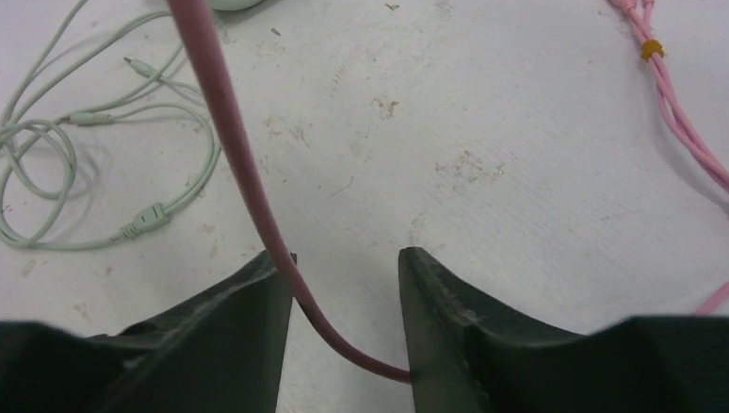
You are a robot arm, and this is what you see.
(1) From where the camera is, is the point at x=533, y=289 the more distant one compared to the point at x=665, y=98? (Y/N)
Solution: N
(2) Distance between the point at x=450, y=123 and the point at x=665, y=98 please
Measure in cm. A rough figure will do.
Solution: 12cm
(3) Range to the point at x=450, y=123? Measure in cm. A rough figure will do.
Solution: 25cm
